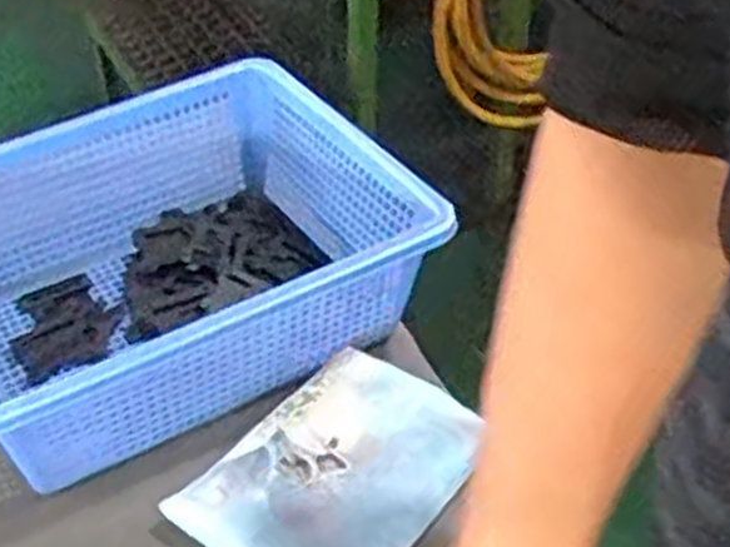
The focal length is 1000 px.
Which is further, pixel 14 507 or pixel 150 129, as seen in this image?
pixel 150 129

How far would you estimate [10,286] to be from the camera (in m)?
0.69

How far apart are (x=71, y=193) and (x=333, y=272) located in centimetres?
24.0

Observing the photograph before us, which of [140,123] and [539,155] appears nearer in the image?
[539,155]

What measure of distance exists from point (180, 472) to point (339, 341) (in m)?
0.13

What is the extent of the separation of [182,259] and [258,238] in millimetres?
61

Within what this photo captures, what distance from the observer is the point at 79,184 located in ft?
2.27

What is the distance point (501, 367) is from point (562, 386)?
22 millimetres

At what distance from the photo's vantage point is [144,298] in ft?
2.21

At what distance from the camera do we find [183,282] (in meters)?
0.68

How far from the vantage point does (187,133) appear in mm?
726

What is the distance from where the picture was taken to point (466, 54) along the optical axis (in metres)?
1.54

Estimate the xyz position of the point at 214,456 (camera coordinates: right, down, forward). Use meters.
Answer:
(-0.088, 0.108, 0.578)

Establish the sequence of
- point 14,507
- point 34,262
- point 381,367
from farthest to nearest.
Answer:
1. point 34,262
2. point 381,367
3. point 14,507

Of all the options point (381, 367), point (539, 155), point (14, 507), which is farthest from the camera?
point (381, 367)

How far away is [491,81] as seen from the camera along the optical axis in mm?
1596

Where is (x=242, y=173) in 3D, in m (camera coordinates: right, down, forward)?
(-0.094, -0.076, 0.759)

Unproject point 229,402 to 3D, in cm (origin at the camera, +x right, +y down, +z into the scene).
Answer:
(-8.2, 7.9, 60.2)

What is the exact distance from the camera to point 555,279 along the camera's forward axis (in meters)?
0.36

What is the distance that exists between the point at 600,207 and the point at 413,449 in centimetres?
23.3

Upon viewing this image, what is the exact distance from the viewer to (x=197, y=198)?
2.464ft

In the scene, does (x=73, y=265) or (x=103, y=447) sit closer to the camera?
(x=103, y=447)

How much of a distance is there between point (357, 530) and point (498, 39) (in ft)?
3.93
